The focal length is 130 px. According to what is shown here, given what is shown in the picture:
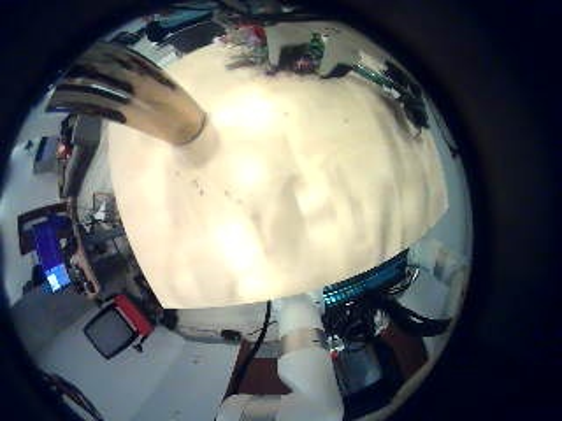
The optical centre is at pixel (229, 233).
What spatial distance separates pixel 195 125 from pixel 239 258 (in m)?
0.28

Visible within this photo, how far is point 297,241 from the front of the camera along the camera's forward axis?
0.758ft

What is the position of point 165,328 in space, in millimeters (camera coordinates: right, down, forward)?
(-900, 1317, 1430)

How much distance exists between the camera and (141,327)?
92.4 cm

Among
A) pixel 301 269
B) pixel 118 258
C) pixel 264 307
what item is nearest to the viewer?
pixel 301 269

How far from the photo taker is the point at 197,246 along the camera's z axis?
28.7 cm

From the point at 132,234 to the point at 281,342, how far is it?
1.531ft

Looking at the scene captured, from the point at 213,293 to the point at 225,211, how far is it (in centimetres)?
20.7

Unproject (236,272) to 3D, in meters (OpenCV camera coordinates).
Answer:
(0.011, 0.086, 0.279)

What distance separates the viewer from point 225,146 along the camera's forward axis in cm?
22.2

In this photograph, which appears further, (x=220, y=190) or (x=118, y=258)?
(x=118, y=258)

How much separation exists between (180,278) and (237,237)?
0.651 ft

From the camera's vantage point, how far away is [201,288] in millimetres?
316

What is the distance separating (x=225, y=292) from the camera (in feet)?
0.98

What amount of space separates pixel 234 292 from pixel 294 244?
0.17 metres

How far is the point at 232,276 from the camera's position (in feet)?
0.93

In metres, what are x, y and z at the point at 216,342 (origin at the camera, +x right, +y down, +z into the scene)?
(-0.185, 1.396, 1.355)

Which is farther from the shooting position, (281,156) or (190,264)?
(190,264)

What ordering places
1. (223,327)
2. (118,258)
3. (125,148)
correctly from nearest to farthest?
1. (125,148)
2. (223,327)
3. (118,258)

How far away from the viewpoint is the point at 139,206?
1.005 ft

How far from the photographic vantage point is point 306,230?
22.2 centimetres

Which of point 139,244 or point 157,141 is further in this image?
point 139,244

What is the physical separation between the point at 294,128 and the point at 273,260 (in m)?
0.26
